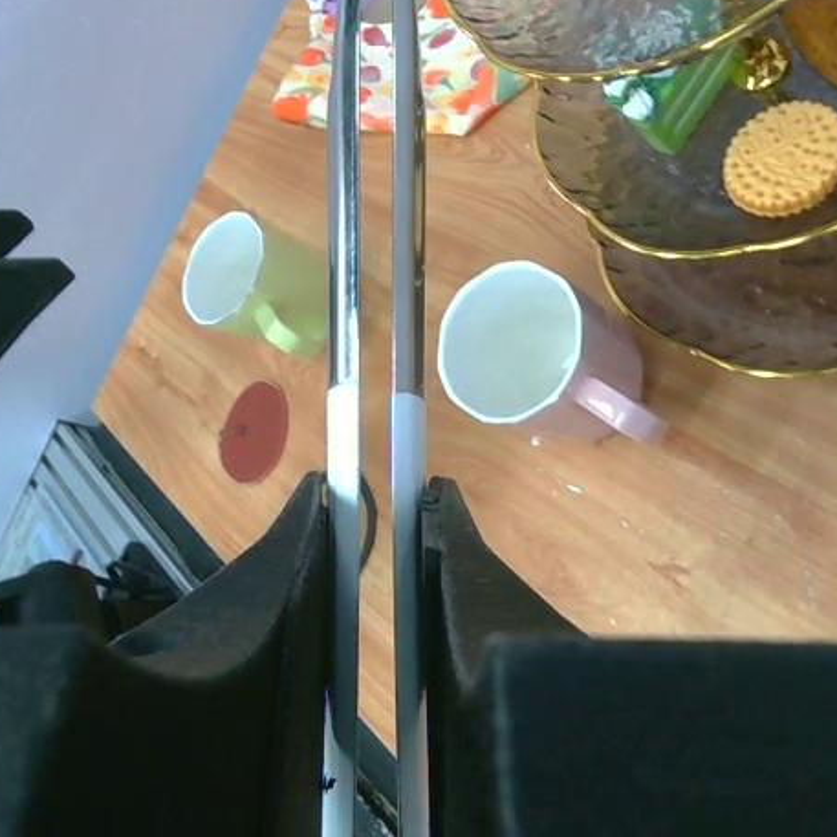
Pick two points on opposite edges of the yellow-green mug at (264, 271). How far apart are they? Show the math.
Real size ≈ 7.4 cm
Endpoints: (244, 335), (278, 232)
Apparent size = √((278 - 244)² + (335 - 232)²) = 108 px
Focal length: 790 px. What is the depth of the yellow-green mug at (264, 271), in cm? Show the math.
Distance from the camera = focal length × real size / apparent size = 790 × 7.4 / 108 = 54.1 cm
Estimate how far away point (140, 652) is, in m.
0.069
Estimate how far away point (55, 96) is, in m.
0.703
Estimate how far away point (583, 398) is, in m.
0.371
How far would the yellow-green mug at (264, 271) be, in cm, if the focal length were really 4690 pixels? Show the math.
Distance from the camera = focal length × real size / apparent size = 4690 × 7.4 / 108 = 321.4 cm
